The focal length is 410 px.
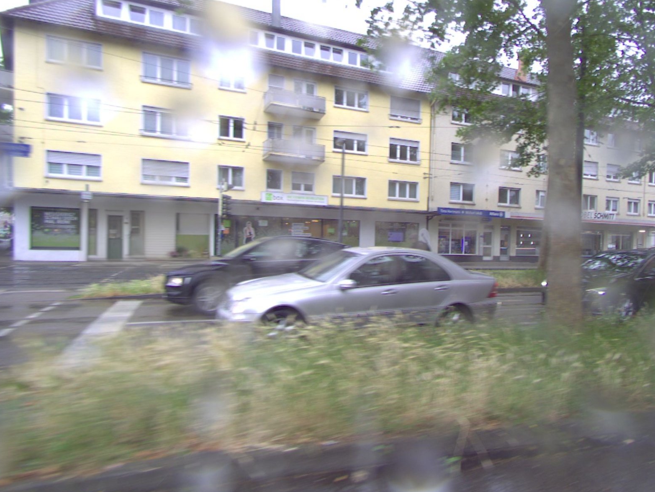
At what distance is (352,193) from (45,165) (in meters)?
16.7

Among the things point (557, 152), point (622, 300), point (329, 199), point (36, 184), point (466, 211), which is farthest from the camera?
point (466, 211)

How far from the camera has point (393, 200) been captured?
92.0 feet

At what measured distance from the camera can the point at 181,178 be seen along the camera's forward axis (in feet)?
78.9

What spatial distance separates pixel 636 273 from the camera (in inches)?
333

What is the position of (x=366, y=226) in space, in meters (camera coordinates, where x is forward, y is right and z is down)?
(27.46, 2.68, -1.29)

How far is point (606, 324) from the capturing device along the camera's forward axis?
5098 millimetres

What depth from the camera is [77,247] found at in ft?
73.7

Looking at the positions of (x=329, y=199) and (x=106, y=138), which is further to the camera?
(x=329, y=199)

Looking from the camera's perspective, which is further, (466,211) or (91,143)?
(466,211)

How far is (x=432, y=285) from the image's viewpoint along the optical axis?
20.0ft

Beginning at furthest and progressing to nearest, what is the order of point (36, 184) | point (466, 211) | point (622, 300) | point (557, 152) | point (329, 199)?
1. point (466, 211)
2. point (329, 199)
3. point (36, 184)
4. point (622, 300)
5. point (557, 152)

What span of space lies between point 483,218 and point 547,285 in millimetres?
27326

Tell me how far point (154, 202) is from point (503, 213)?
23.5m

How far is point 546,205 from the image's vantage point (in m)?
4.88

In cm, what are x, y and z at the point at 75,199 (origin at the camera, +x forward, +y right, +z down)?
(2234, -1291, -230)

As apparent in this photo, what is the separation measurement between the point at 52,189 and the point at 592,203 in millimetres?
38938

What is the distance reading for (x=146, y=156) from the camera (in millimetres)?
23356

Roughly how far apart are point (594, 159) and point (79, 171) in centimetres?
3798

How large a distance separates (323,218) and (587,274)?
90.4 ft

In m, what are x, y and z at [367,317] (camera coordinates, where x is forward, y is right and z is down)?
(5.77, 0.57, 0.96)

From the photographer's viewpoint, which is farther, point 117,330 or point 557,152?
point 117,330

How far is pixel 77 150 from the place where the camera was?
881 inches
